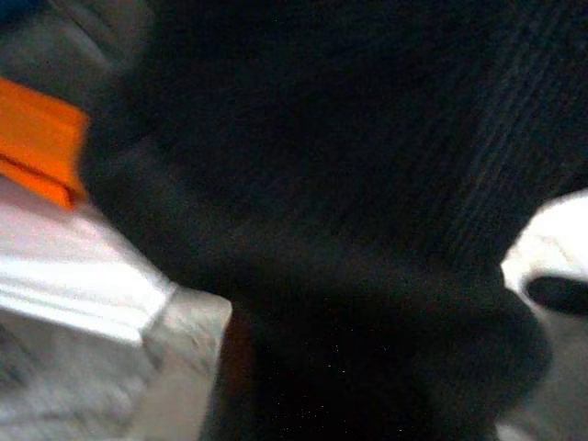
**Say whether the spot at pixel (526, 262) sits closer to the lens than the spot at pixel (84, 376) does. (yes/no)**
Yes.

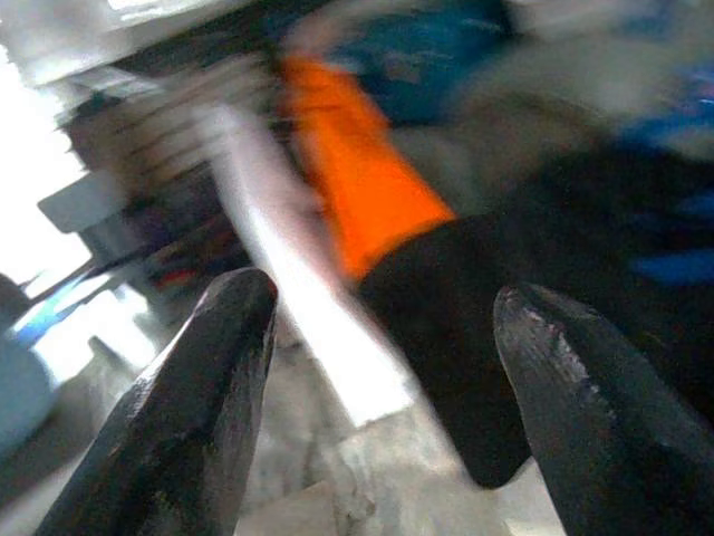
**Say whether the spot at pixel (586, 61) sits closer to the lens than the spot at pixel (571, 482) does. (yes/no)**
No.

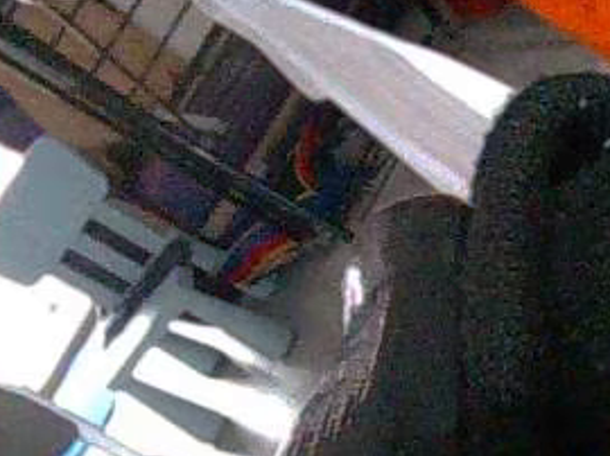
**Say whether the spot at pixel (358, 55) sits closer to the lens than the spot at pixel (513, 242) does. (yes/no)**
No.

